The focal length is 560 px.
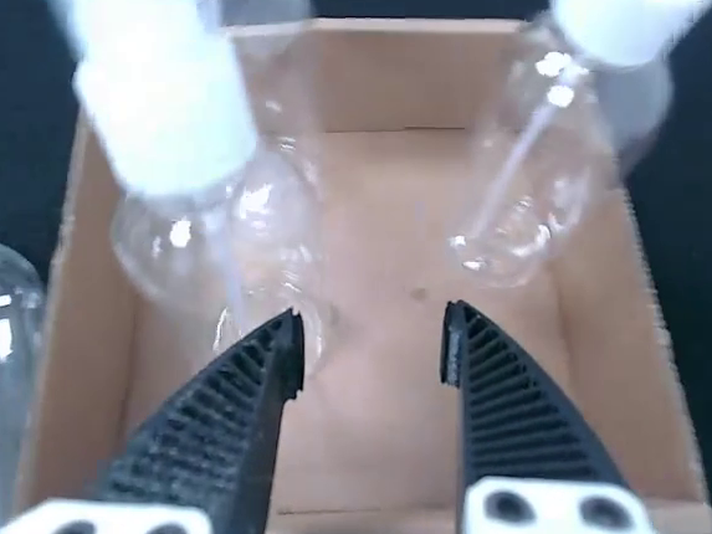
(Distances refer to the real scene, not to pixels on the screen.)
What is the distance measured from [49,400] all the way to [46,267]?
0.261 ft

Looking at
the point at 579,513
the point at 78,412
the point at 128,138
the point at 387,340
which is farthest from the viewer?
the point at 387,340

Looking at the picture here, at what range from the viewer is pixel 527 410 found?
0.322 ft

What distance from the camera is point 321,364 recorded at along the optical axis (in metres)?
0.194

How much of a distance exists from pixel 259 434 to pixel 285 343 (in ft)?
0.077

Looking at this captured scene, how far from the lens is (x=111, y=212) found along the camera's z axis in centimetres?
17.4

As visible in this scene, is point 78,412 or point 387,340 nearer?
point 78,412

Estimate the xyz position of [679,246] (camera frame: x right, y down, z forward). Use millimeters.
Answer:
(124, -8, 217)

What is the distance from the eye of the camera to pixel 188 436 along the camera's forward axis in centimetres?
9.3

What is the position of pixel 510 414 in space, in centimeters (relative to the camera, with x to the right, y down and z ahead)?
(2.6, 2.5, 9.7)

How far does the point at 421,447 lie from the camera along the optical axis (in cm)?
18.5

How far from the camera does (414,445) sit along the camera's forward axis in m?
0.185

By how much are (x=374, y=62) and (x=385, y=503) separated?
14.6cm

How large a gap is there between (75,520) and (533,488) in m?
0.062

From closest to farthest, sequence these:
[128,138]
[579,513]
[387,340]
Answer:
[579,513]
[128,138]
[387,340]

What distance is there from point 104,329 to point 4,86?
128mm

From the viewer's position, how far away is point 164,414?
9.7 centimetres

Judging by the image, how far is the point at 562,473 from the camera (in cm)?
8.6

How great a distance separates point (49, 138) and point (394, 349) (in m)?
0.157

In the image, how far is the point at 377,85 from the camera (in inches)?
8.01

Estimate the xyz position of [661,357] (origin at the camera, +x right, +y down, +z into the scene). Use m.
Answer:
(0.077, 0.023, 0.144)

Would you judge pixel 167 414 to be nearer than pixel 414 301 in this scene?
Yes

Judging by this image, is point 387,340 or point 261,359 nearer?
point 261,359
